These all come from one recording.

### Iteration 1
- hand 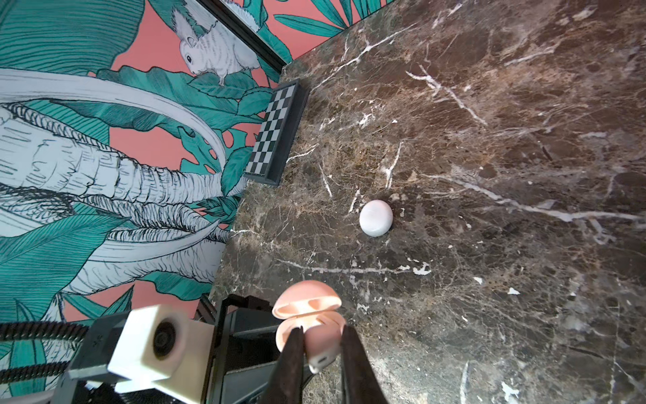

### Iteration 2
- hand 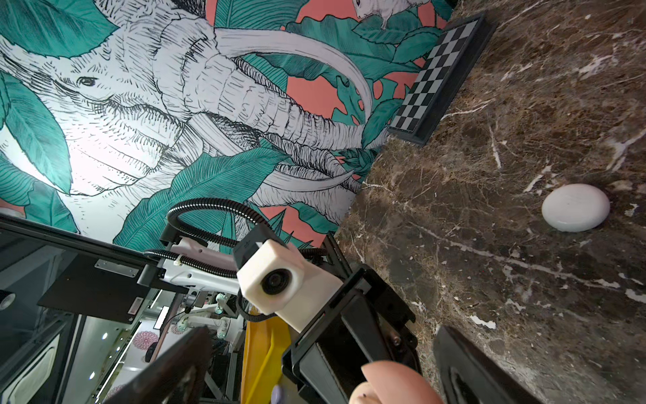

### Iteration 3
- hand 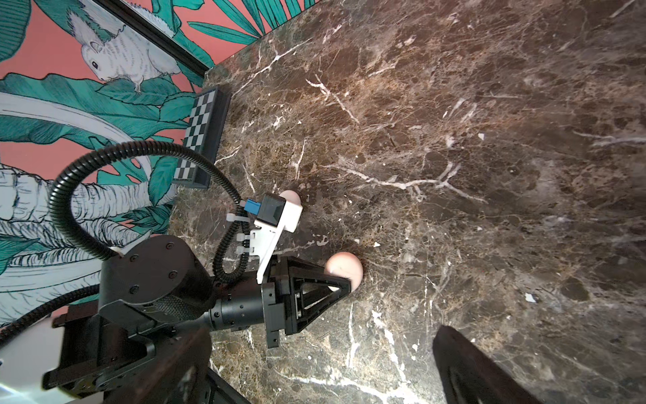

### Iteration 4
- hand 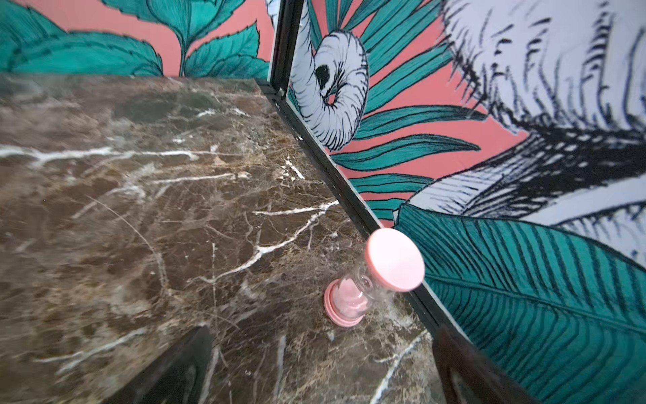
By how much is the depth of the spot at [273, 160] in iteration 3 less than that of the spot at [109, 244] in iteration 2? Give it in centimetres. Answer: 20.8 cm
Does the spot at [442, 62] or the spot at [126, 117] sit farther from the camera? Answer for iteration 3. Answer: The spot at [126, 117]
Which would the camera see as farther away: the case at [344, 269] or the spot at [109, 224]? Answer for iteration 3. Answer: The spot at [109, 224]
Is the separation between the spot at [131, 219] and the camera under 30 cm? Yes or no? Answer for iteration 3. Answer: No
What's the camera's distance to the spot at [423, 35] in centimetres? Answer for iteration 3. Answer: Approximately 31.6 cm
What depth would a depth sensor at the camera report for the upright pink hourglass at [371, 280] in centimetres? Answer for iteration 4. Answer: Approximately 16.2 cm
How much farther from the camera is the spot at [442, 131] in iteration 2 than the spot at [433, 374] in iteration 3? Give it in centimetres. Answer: 24.9 cm
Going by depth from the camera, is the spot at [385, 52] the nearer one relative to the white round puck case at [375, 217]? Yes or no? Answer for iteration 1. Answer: No
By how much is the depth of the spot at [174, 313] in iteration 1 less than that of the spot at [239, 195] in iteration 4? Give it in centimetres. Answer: 12.8 cm
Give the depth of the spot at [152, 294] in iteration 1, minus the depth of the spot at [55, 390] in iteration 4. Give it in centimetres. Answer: 45.3 cm
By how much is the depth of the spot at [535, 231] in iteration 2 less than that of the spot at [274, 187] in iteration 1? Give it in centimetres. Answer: 29.0 cm
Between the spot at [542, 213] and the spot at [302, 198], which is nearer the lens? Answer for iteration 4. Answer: The spot at [542, 213]
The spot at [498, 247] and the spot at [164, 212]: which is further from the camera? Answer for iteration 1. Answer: The spot at [164, 212]
